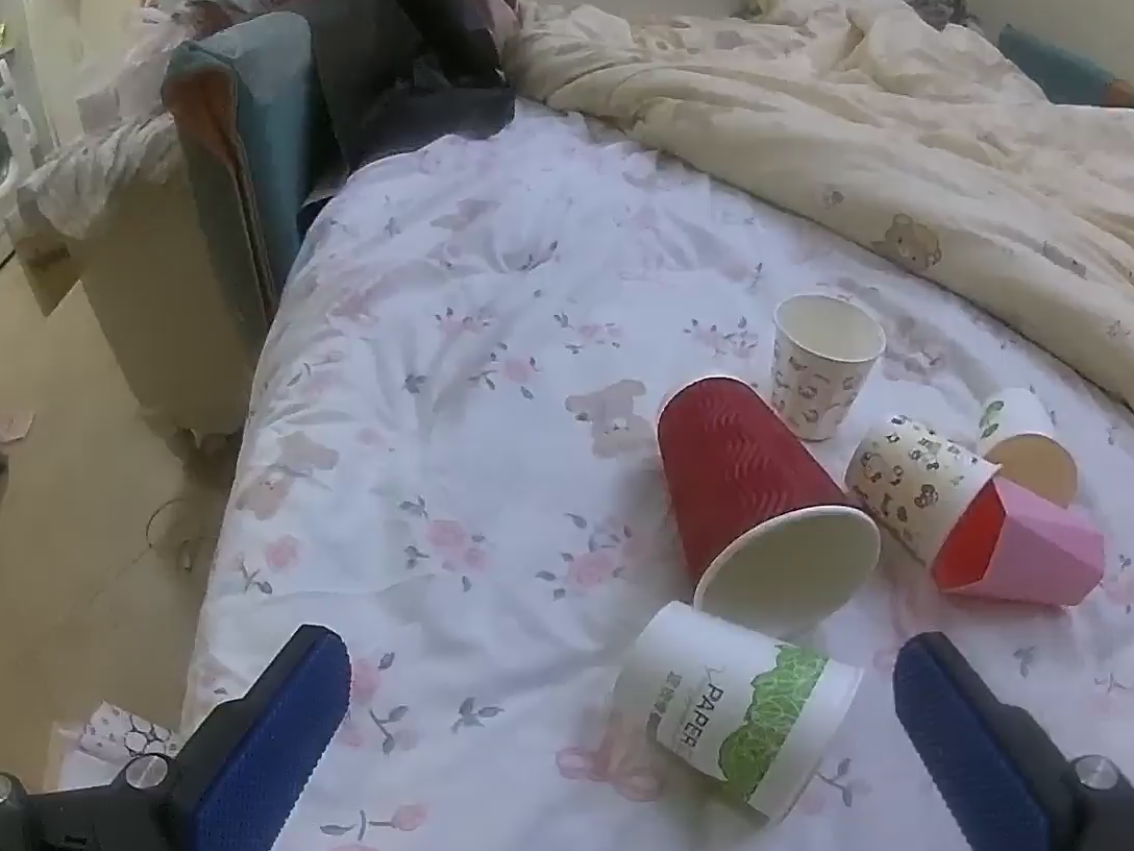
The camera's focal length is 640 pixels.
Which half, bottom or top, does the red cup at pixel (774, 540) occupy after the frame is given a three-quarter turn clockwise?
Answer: Top.
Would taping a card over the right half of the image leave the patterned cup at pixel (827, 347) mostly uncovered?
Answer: No.
